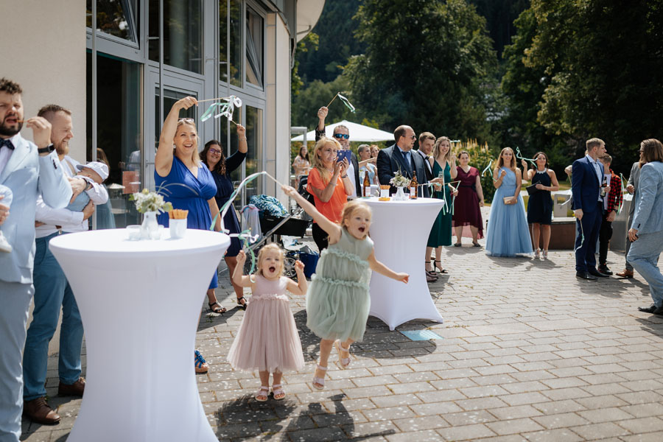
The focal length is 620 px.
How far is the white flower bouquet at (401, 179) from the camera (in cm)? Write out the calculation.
Opposite edges: (389, 181), (410, 181)
Real size ≈ 21.9 cm
Size in the image = 410 - 389 = 21 px
Distance = focal length · real size / size in the image = 620 · 21.9 / 21 = 646.6 cm
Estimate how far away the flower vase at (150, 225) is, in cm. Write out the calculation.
Opposite edges: (149, 211), (150, 239)
Real size ≈ 15.2 cm
Size in the image = √((150 - 149)² + (239 - 211)²) = 28 px
Distance = focal length · real size / size in the image = 620 · 15.2 / 28 = 336.6 cm
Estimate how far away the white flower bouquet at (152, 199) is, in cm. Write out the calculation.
Opposite edges: (134, 203), (171, 204)
Real size ≈ 20.2 cm
Size in the image = √((171 - 134)² + (204 - 203)²) = 37 px
Distance = focal length · real size / size in the image = 620 · 20.2 / 37 = 338.5 cm
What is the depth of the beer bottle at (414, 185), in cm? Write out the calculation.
Opposite edges: (414, 171), (413, 199)
Real size ≈ 29.1 cm
Size in the image = √((414 - 413)² + (199 - 171)²) = 28 px
Distance = focal length · real size / size in the image = 620 · 29.1 / 28 = 644.4 cm
